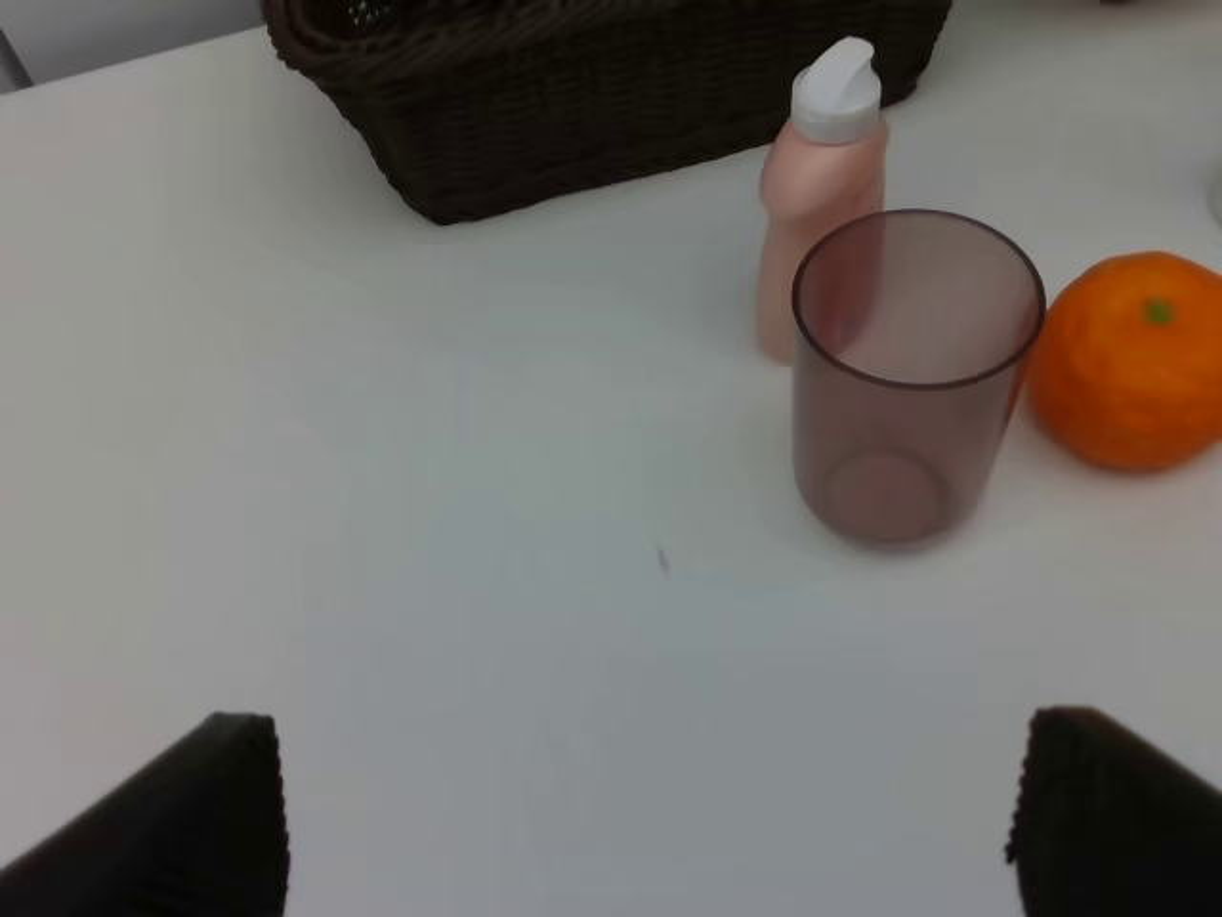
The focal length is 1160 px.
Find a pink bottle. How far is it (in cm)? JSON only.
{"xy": [821, 191], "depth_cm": 38.8}
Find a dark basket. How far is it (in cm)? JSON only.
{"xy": [611, 98], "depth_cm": 47.7}
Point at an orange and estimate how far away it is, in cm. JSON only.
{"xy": [1131, 362], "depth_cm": 38.2}
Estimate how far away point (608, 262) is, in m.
0.487
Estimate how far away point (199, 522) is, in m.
0.424
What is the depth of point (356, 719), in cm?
37.6
